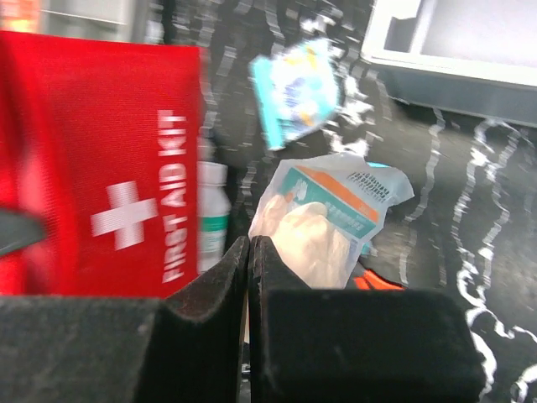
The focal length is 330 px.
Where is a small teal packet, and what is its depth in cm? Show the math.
Position in the image: (295, 86)
Opposite edges: (287, 49), (306, 133)
Size in the image = sqrt((306 - 287)^2 + (133 - 49)^2) = 86 px
Real size ≈ 7.5 cm
Distance from the camera = focal length * real size / size in the image = 330 * 7.5 / 86 = 28.8 cm
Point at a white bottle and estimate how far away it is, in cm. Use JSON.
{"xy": [215, 206], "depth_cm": 30.2}
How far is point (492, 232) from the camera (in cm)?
23.6
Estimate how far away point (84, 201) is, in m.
0.169
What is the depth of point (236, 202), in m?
0.328
